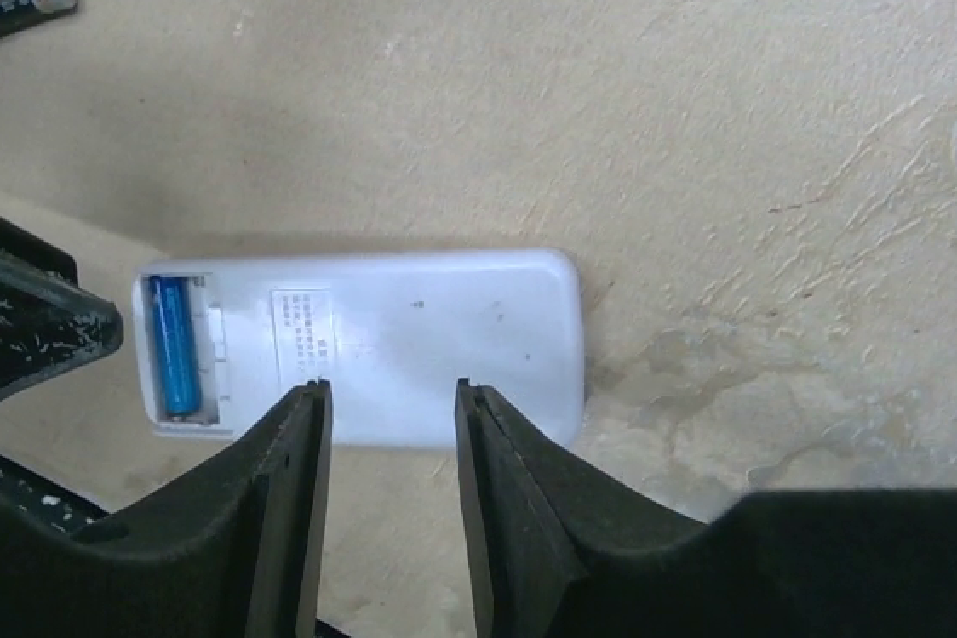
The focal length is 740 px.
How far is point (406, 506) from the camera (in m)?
0.22
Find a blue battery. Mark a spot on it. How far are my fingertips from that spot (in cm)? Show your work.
Where the fingertips would meet: pixel (394, 388), depth ≈ 14.8 cm
Blue battery: pixel (166, 288), depth ≈ 22.0 cm
Forward = object depth - fingertip depth = 22.0 - 14.8 = 7.2 cm
Right of the fingertips ≈ -6.9 cm
Down from the fingertips ≈ -1.7 cm
Straight-line distance = sqrt(forward^2 + right^2 + down^2) = sqrt(7.2^2 + (-6.9)^2 + (-1.7)^2) = 10.1 cm
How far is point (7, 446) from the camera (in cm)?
26.9
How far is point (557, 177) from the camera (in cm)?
19.7
